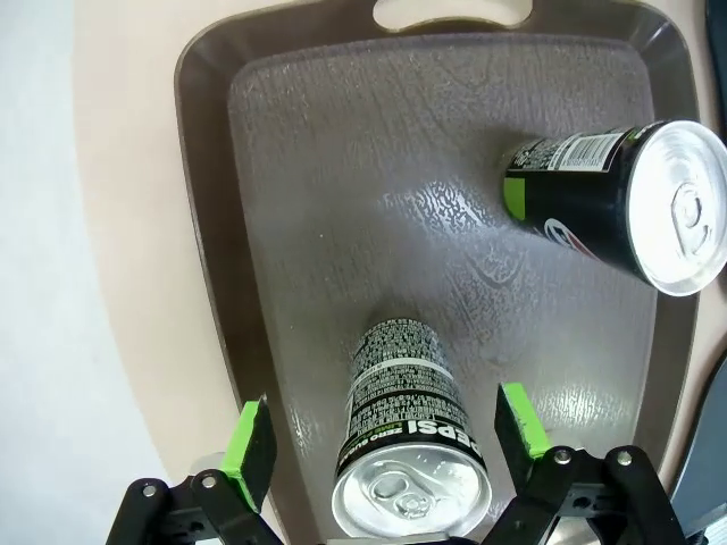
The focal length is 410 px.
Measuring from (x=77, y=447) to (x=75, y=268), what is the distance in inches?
6.29

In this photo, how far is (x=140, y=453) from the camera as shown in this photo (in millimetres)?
258

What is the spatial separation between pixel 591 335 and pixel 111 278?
29.7 cm

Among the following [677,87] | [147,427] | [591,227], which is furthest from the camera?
[147,427]

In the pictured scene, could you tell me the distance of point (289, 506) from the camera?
25.3cm

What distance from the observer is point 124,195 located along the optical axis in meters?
0.200

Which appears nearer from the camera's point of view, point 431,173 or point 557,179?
point 557,179

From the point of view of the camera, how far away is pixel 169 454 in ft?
0.842

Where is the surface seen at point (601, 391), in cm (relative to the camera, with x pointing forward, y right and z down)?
(24.3, 15.6, 6.6)

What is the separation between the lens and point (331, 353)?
231mm

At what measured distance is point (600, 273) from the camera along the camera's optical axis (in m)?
0.218

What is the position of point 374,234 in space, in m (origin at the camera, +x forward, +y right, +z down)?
(0.210, 0.001, -0.030)

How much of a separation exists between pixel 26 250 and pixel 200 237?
153 millimetres

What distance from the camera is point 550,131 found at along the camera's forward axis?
0.636 ft

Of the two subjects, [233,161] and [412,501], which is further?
[233,161]

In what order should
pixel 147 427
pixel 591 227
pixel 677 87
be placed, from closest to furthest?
pixel 591 227 < pixel 677 87 < pixel 147 427

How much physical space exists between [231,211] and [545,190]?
150 millimetres

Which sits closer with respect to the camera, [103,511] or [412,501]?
[412,501]

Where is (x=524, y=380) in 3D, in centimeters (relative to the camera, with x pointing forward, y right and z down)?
(23.8, 9.4, 5.4)

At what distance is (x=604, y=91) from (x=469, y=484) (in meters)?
0.213

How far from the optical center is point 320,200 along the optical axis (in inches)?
8.05

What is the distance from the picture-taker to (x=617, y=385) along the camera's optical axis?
24.2cm

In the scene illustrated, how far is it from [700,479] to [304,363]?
401 millimetres
